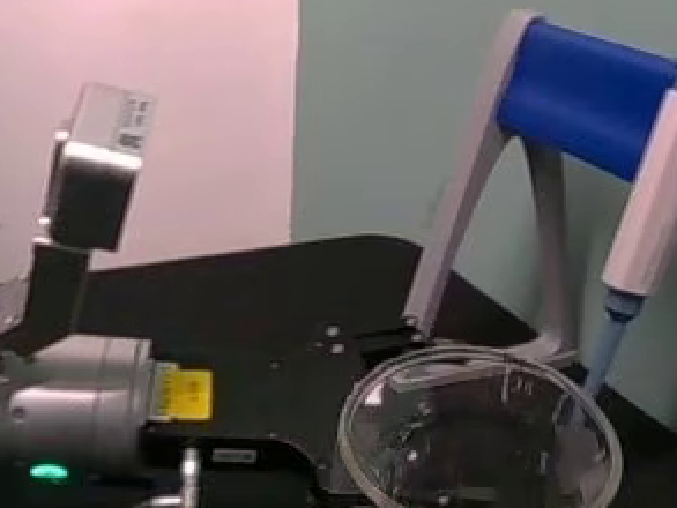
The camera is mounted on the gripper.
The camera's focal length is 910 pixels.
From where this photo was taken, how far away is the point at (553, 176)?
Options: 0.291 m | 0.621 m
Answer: 0.621 m
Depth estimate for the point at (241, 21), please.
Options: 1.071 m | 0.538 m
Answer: 1.071 m
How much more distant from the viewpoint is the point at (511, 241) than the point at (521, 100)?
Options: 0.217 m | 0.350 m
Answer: 0.217 m
